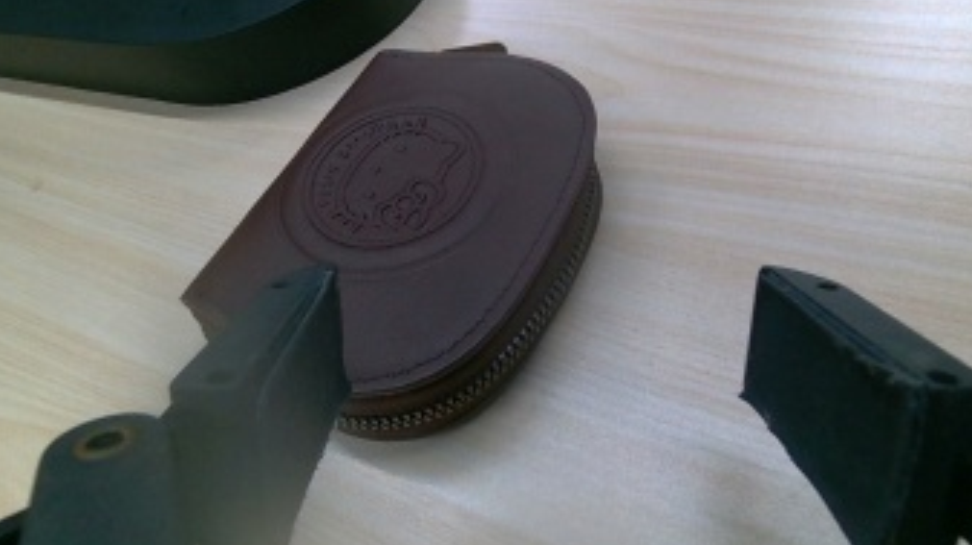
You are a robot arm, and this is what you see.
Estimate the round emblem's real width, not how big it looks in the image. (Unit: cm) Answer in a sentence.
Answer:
The real-world width of the round emblem is close to 4.6 cm.
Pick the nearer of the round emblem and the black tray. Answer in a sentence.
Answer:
The round emblem and the black tray differ in depth, and the closer of them is the round emblem.
